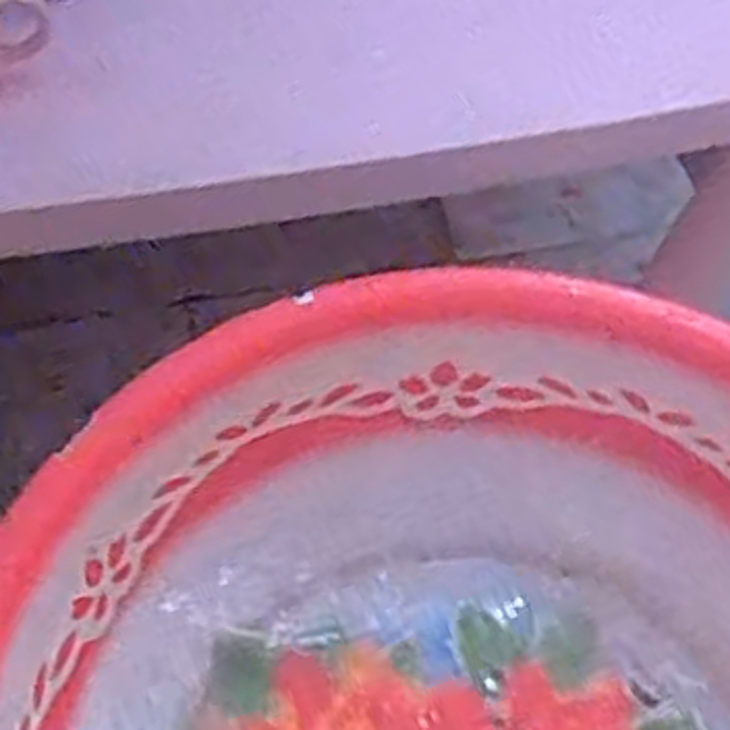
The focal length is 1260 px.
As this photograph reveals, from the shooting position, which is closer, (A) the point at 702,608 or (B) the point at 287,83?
(A) the point at 702,608

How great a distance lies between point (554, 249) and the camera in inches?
55.79

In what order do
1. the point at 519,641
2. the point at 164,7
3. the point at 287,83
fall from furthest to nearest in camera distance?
the point at 287,83 > the point at 164,7 > the point at 519,641

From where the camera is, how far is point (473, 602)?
0.577 meters

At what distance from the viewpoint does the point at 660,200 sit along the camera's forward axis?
1.419 metres

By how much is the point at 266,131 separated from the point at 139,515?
0.660m

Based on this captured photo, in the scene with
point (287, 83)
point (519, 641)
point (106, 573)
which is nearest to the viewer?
point (106, 573)

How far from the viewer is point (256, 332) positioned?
0.520m

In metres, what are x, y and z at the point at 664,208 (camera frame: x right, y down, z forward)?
(0.333, -0.176, 1.427)

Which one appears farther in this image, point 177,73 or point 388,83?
point 388,83

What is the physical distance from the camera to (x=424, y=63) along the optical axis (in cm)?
119.6

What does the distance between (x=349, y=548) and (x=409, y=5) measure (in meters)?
0.724

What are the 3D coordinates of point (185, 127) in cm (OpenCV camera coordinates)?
(-15.3, -20.3, 105.9)

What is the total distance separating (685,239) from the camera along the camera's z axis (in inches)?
42.39

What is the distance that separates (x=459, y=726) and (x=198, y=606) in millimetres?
123

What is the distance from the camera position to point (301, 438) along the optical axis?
1.824ft

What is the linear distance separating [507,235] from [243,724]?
0.923m

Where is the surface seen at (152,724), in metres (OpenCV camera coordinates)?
(-0.090, 0.152, 0.540)

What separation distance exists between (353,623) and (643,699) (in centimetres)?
12.6

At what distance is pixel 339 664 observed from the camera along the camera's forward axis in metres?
0.563

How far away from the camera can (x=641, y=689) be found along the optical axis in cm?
55.6

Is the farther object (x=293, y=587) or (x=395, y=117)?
(x=395, y=117)

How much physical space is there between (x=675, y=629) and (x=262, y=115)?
2.212ft
